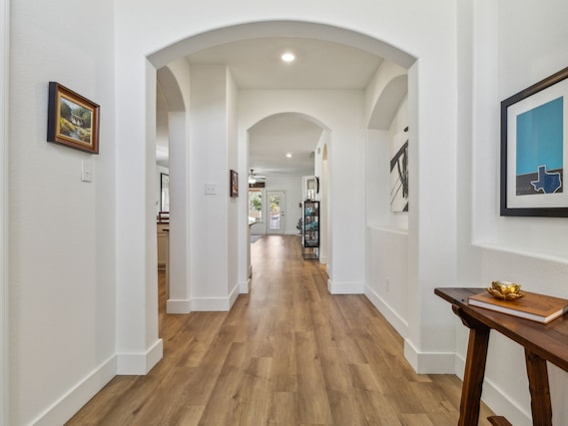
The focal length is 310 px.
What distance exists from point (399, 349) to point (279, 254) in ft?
17.0

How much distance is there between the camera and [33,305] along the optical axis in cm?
137

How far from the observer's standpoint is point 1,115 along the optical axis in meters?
1.19

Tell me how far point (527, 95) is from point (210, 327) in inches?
108

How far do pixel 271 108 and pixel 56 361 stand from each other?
3243mm

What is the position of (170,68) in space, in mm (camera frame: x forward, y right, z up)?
(2684, -970, 1235)

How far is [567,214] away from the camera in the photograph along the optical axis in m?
1.26

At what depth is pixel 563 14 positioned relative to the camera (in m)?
1.31

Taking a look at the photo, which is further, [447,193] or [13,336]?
[447,193]

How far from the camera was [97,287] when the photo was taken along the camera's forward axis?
5.92 feet

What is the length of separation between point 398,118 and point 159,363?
3112 millimetres

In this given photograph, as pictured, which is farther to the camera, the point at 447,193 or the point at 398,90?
the point at 398,90

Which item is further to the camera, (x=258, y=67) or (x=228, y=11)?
(x=258, y=67)

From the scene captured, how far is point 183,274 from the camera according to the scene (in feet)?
10.3

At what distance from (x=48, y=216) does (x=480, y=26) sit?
98.1 inches

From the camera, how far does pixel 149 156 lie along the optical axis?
2.06 m

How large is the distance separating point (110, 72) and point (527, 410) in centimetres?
284

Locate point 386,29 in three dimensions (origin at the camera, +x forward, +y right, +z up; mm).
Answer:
(1986, 656, 1171)

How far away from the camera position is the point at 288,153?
8.14 meters

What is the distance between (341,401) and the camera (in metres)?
1.69

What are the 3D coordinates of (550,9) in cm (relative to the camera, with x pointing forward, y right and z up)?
(137, 118, 90)

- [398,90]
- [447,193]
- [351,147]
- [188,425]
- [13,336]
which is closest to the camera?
[13,336]

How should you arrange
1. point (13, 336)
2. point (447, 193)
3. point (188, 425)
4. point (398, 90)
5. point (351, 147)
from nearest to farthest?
point (13, 336)
point (188, 425)
point (447, 193)
point (398, 90)
point (351, 147)
